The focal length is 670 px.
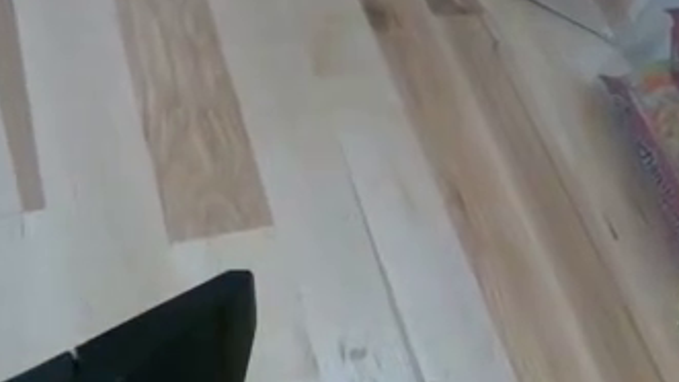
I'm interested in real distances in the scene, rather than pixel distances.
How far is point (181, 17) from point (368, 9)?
106mm

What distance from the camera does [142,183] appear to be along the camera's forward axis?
30.6 cm

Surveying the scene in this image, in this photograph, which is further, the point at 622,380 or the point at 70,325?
the point at 622,380

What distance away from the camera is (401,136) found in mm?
353

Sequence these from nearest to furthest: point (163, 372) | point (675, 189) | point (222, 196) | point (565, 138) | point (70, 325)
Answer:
1. point (163, 372)
2. point (70, 325)
3. point (222, 196)
4. point (675, 189)
5. point (565, 138)

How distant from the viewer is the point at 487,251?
332mm

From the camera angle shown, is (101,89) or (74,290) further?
(101,89)

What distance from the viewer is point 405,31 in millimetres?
391

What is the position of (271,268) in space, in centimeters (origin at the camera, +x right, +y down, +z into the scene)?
(-2.9, 3.4, 30.1)

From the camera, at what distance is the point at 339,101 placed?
13.93 inches

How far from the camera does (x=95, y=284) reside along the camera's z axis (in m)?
0.280

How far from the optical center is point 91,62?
0.329m

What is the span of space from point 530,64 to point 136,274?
0.855 feet

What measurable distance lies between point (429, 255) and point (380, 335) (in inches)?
1.92

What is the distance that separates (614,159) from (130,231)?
0.887ft

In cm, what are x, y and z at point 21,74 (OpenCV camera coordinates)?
(-14.3, -5.3, 31.7)

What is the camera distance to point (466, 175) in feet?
1.153

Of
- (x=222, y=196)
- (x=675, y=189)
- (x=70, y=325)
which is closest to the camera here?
(x=70, y=325)

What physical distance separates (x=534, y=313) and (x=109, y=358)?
277mm

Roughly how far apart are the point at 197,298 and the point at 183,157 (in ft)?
0.753

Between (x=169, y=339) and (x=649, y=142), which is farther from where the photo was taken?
(x=649, y=142)

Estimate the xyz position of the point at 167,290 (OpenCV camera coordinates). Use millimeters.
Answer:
(-70, 41, 285)

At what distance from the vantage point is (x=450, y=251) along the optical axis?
1.071 feet
